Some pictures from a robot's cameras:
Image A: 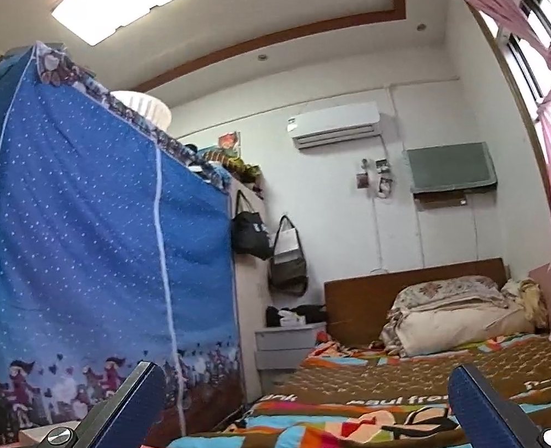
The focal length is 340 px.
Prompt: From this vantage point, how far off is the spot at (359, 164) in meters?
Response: 2.80 metres

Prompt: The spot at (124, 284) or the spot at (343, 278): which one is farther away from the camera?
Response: The spot at (343, 278)

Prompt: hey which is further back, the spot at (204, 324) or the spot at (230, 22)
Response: The spot at (230, 22)

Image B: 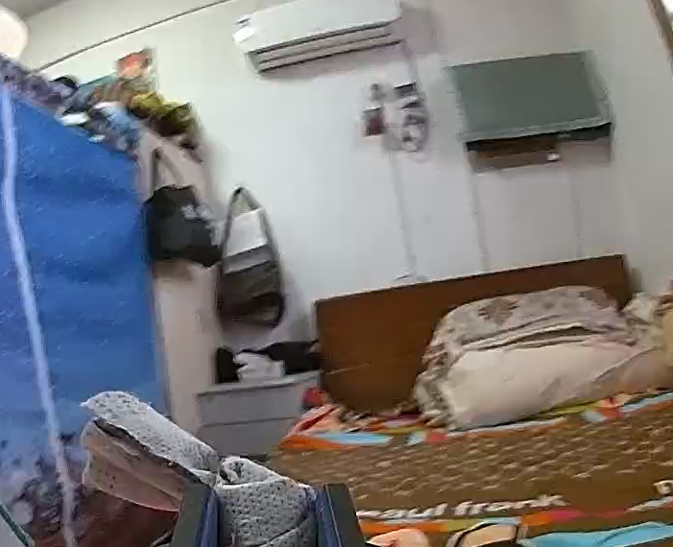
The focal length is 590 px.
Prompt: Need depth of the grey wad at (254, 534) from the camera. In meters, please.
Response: 0.11 metres

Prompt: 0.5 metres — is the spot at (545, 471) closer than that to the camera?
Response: No

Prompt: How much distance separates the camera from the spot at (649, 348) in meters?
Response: 1.86 metres

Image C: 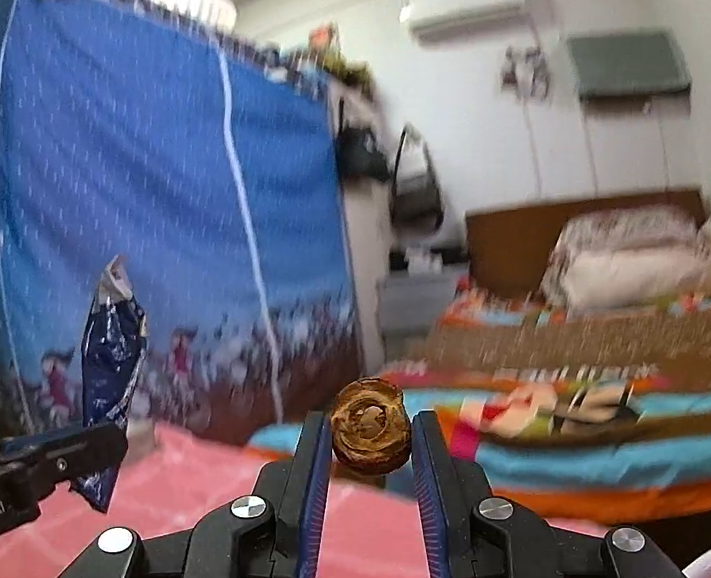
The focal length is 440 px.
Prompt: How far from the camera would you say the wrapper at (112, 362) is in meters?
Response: 0.20 metres

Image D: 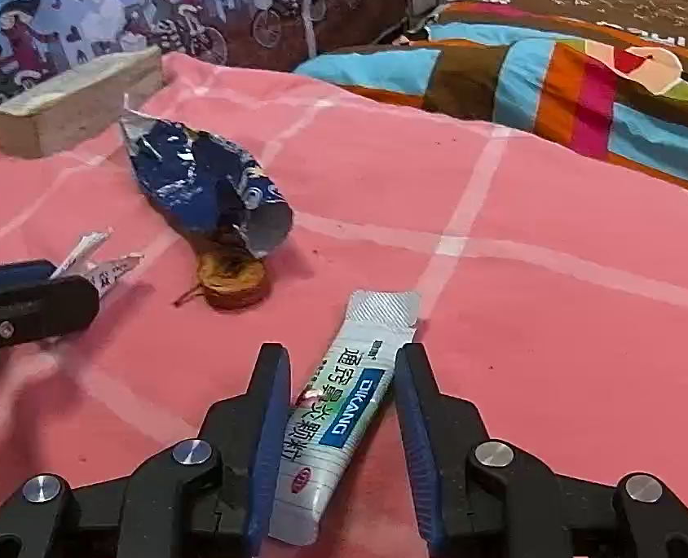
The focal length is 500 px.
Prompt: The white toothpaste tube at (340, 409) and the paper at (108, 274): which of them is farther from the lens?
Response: The paper

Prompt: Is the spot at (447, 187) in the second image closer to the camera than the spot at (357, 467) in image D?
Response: No

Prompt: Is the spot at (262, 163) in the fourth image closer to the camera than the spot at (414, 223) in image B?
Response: Yes

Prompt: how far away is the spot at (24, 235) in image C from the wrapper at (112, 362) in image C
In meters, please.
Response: 0.79 metres

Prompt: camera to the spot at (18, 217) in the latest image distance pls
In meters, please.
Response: 0.23 metres

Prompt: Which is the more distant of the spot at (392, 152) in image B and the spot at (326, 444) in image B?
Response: The spot at (392, 152) in image B

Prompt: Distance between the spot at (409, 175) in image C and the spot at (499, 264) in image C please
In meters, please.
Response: 0.77 metres

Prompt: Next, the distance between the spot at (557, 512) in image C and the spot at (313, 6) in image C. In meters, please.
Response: 3.51 metres

